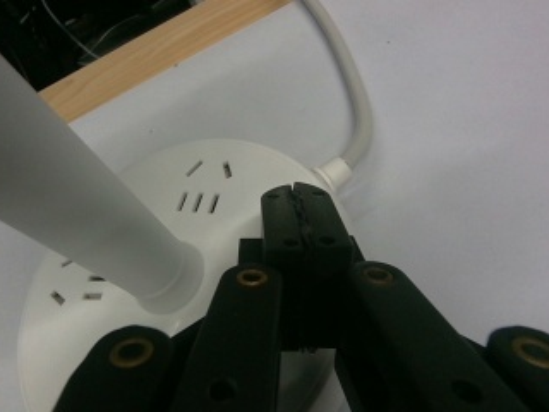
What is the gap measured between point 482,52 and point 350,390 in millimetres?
161

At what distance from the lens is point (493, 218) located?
129 millimetres

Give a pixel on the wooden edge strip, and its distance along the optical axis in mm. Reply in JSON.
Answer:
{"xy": [151, 52], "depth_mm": 277}

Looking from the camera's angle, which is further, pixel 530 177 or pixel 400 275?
pixel 530 177

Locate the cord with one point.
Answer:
(355,95)

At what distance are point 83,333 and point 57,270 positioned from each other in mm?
29

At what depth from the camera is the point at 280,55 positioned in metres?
0.202

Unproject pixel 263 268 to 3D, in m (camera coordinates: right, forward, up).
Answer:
(-0.002, 0.074, -0.013)

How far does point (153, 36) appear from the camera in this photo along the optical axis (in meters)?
0.289

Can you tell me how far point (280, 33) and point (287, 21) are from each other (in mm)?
10

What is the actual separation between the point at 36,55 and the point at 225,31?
1459mm

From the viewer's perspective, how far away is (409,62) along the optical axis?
176 millimetres

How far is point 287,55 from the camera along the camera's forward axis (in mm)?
200

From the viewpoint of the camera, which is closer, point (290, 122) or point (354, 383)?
point (354, 383)

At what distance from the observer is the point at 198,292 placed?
109 mm

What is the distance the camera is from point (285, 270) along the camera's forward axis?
0.078 metres

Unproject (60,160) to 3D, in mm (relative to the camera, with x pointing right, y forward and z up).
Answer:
(-40, 67, 9)

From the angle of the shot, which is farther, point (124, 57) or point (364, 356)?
point (124, 57)

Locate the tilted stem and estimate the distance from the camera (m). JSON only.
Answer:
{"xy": [23, 146], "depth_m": 0.061}

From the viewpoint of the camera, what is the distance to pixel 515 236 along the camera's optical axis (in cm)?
12.4
